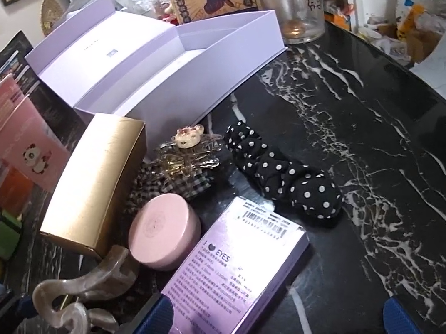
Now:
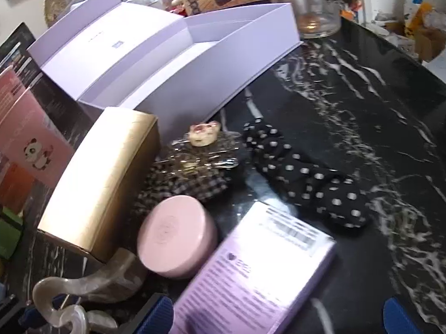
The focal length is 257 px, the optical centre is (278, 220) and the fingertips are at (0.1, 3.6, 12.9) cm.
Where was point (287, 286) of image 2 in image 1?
[260, 272]
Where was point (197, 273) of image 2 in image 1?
[182, 263]
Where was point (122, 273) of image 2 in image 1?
[118, 268]
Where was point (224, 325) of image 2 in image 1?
[204, 310]
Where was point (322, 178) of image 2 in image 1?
[294, 173]
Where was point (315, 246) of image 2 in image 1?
[287, 236]
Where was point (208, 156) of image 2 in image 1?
[193, 157]
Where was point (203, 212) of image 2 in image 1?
[188, 208]
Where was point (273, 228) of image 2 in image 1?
[249, 220]
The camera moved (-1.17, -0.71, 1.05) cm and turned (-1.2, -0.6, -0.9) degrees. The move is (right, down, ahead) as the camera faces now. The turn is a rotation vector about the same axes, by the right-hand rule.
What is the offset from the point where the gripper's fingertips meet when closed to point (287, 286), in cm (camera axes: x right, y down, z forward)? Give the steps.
Match in image 1: (260, 272)
Lens distortion: small
Corrected for the turn = (260, 272) rotated by (1.2, 0.6, 0.9) degrees = (262, 266)
Disparity in x = 262 - 287 = -25 px
Pixels from centre = 262 - 278 = -16 px
Depth = (focal length · move right - pixels from centre · move ahead) / disparity = (257 · (-1.17) - (-16) · 1.05) / (-25) = (-300.69 - (-16.8)) / (-25) = -283.89 / (-25) = 11.4 cm
Right of the camera = (x - centre x) · depth / focal length = (287 - 278) · 11.4 / 257 = 0.4 cm
Down from the camera = (y - centre y) · depth / focal length = (286 - 220) · 11.4 / 257 = 2.9 cm
From the fingertips = (right, down, depth) - fingertips = (0.4, 2.9, 11.4) - (0.1, 3.6, 12.9) = (0.3, -0.7, -1.5) cm
If I closed now, would that point be between the fingertips? maybe
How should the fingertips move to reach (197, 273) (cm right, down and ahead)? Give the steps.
Match in image 1: (182, 263)
Lens distortion: small
Corrected for the turn = (182, 263) rotated by (1.2, 0.6, 0.9) degrees = (185, 256)
Disparity in y = 256 - 273 = -17 px
Pixels from centre = 256 - 220 = 36 px
Depth = (focal length · move down - pixels from centre · move ahead) / disparity = (257 · (-0.71) - 36 · 1.05) / (-17) = (-182.47 - 37.8) / (-17) = -220.27 / (-17) = 13.0 cm
Right of the camera ≈ -4.3 cm
Down from the camera ≈ 2.8 cm
From the fingertips = (right, down, depth) - fingertips = (-4.3, 2.8, 13.0) - (0.1, 3.6, 12.9) = (-4.4, -0.8, 0.1) cm
If I closed now, would that point be between the fingertips? maybe
